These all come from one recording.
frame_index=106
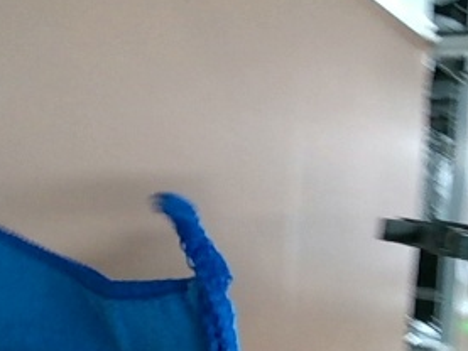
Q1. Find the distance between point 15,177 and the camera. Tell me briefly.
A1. Close to 21.7 inches.

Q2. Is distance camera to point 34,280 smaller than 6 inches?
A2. no

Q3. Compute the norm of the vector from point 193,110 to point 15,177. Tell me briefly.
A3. Straight line: 10.6 inches.

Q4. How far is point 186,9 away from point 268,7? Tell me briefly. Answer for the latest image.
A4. Just about 7.9 inches.

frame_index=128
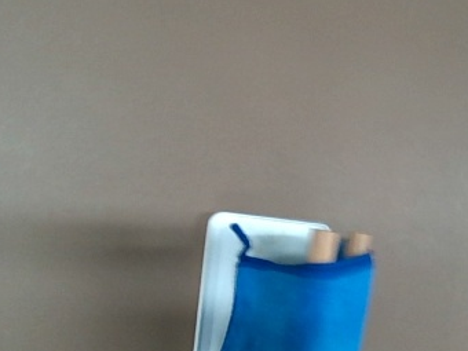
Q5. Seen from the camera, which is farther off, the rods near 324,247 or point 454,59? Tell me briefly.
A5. point 454,59

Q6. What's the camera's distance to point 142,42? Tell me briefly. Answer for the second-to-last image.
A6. Estimated at 27.2 inches.

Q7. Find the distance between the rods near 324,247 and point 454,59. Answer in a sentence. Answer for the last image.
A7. That's roughly 11.6 inches.

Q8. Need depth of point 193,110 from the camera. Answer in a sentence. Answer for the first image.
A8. It's 30.5 inches away.

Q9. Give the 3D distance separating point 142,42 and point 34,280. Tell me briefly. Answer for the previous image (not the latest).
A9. Around 19.8 inches, point to point.

